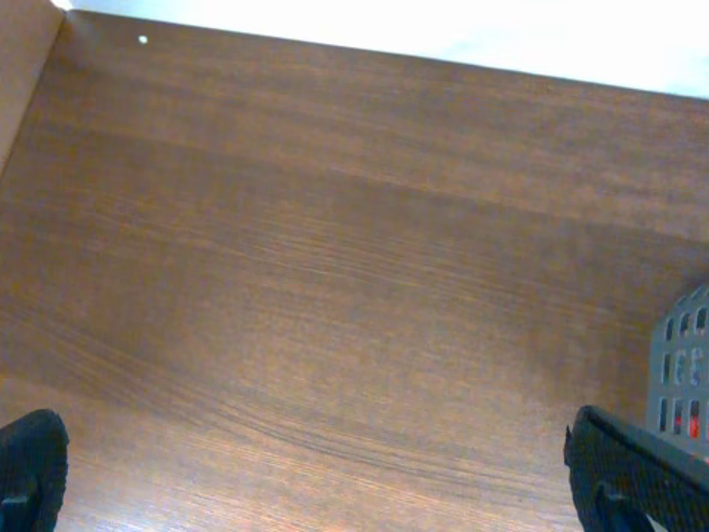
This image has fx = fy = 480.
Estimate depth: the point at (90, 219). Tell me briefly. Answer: Roughly 50.4 centimeters.
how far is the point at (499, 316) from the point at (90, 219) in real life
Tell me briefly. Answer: Looks like 43.5 centimeters.
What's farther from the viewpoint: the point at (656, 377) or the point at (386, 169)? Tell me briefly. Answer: Probably the point at (386, 169).
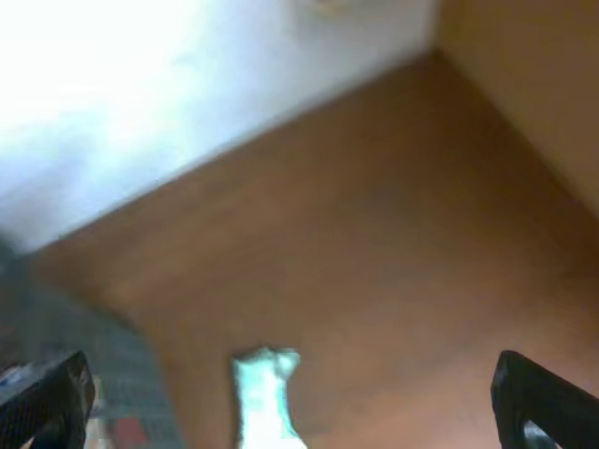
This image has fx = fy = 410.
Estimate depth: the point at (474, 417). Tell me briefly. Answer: Roughly 45.4 centimeters.
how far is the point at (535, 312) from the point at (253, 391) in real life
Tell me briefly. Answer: Looks like 34.6 centimeters.
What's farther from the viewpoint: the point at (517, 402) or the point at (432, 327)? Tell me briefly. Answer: Probably the point at (432, 327).
